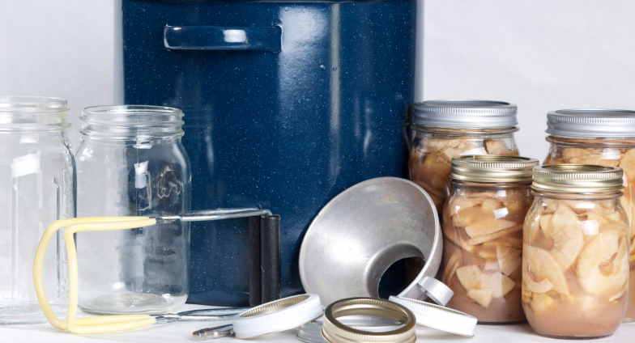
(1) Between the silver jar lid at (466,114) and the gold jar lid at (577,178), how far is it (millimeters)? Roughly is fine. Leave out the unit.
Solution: 155
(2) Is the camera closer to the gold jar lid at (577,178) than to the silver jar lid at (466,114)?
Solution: Yes
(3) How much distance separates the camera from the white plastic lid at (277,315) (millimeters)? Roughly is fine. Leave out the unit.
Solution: 857
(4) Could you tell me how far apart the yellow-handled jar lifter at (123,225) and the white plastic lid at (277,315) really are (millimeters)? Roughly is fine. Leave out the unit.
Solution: 142
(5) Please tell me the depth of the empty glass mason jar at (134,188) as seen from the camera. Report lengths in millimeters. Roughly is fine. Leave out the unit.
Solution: 948
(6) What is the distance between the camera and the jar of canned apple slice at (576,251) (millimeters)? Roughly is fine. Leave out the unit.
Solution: 861
